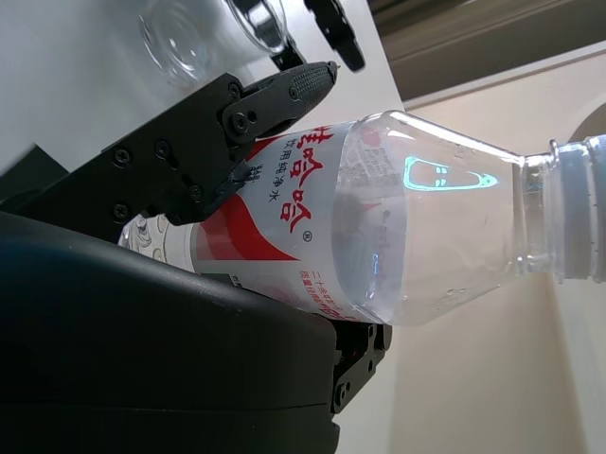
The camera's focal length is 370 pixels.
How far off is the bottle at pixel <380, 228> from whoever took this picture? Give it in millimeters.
approx. 85 millimeters
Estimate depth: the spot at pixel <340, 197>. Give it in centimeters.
approx. 8.6 centimeters
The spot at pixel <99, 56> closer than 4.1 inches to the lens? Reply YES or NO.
NO
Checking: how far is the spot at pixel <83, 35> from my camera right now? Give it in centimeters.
approx. 23.4 centimeters
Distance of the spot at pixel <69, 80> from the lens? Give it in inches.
approx. 8.9 inches
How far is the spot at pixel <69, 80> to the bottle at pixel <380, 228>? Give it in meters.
approx. 0.233 meters
